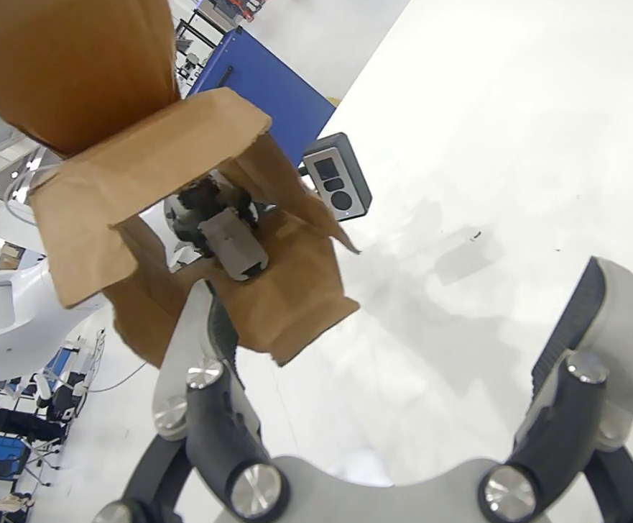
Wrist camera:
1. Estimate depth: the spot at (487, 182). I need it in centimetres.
about 31.9 cm
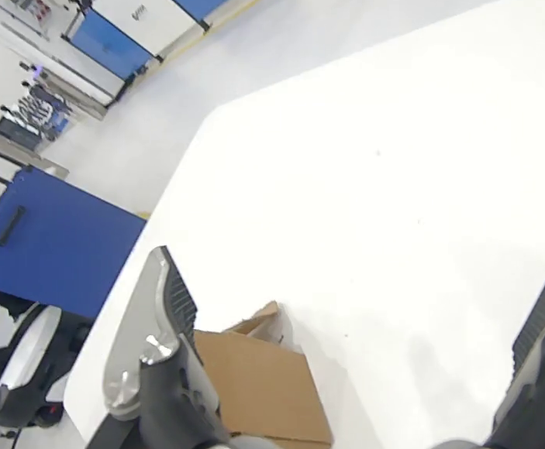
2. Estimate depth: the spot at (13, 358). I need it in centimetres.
about 238.5 cm
